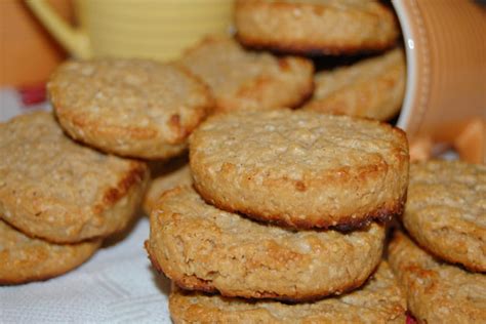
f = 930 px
Of the two, the spot at <448, 83> and the round golden cookie at pixel <254, 252>, which is closest to the camera? The round golden cookie at pixel <254, 252> is in front.
Which lies at the greater depth: the spot at <127, 163> or the spot at <206, 223>? The spot at <127, 163> is the farther one.
Work out how far the spot at <206, 223> is from the round golden cookie at pixel <254, 252>. Roughly 19 mm.
